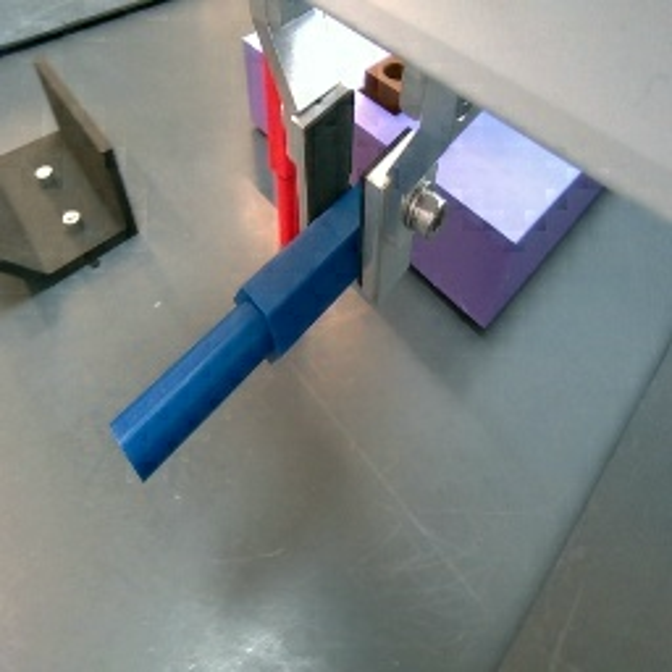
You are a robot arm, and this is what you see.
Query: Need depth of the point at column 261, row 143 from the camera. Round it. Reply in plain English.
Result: It's about 33 centimeters away.
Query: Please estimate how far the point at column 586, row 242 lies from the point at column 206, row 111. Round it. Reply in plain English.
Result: Around 31 centimeters, point to point.
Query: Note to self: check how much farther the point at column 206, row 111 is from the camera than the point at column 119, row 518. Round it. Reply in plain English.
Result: Approximately 17 centimeters.
